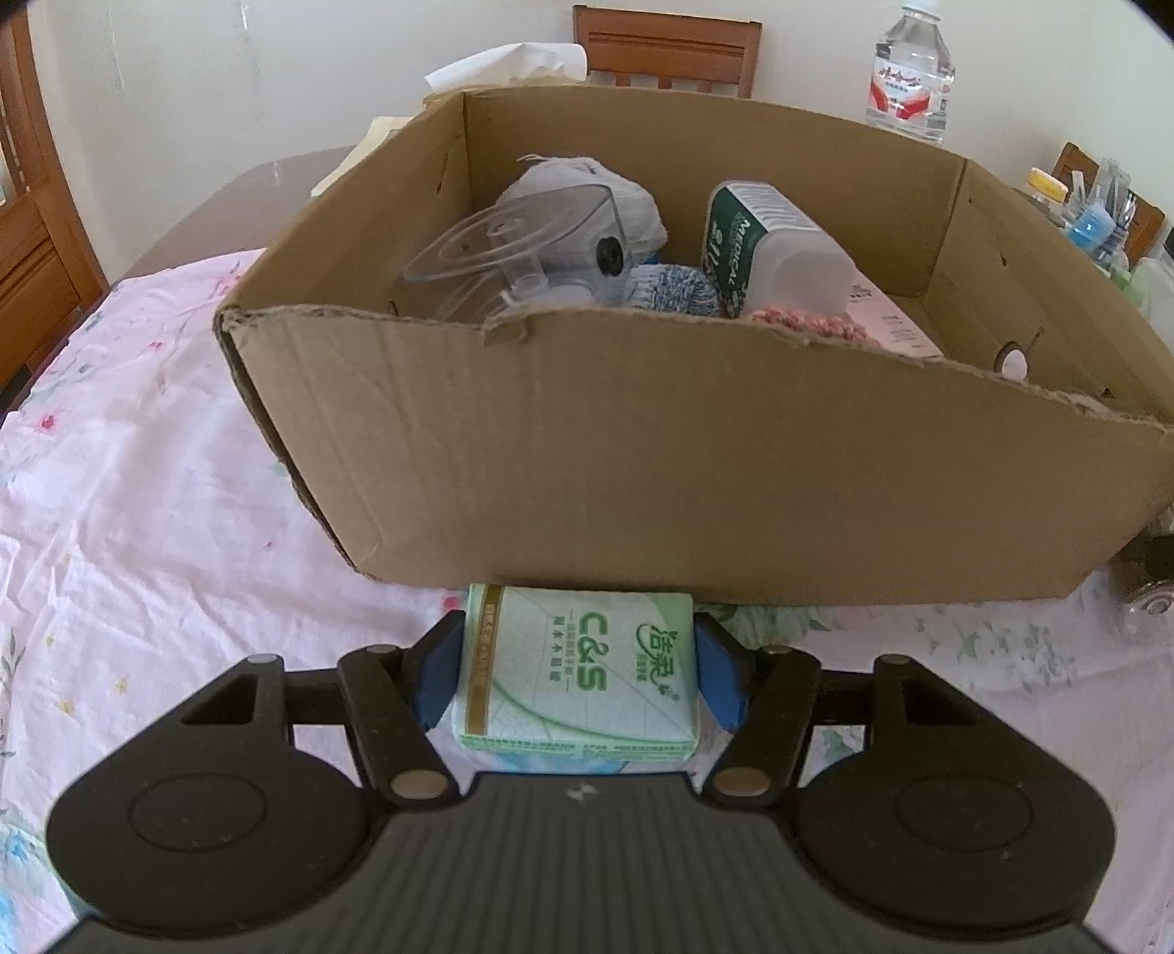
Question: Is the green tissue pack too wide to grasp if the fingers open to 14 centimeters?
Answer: No

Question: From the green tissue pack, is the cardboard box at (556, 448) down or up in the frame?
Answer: Up

